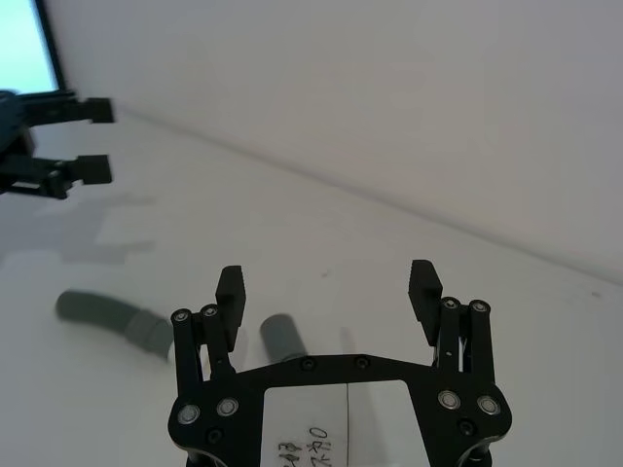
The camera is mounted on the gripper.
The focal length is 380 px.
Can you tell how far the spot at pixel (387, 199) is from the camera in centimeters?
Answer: Estimated at 47.5 cm.
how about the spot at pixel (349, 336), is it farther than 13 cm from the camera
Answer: yes
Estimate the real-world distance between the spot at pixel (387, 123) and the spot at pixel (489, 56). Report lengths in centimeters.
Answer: The distance is about 11.8 cm.
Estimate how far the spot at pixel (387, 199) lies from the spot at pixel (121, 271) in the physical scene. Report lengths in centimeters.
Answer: It's about 30.6 cm.
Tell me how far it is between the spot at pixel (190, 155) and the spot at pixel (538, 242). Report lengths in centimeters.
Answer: That's roughly 44.5 cm.
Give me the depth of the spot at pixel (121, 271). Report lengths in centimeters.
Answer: The depth is 34.4 cm.
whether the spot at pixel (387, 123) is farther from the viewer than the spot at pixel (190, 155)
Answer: no
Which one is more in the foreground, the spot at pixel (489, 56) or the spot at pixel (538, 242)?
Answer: The spot at pixel (489, 56) is nearer.
